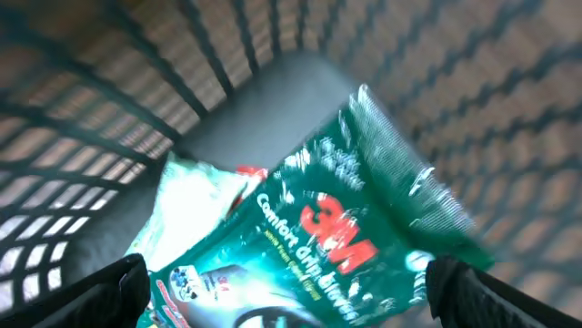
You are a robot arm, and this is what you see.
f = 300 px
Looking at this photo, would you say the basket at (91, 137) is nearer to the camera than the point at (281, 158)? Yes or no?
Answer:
Yes
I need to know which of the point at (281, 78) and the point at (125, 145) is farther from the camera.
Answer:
The point at (281, 78)
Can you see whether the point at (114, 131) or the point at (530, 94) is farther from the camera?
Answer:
The point at (114, 131)
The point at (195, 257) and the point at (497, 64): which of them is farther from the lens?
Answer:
The point at (195, 257)
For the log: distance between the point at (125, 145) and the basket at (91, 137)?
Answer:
About 4 centimetres
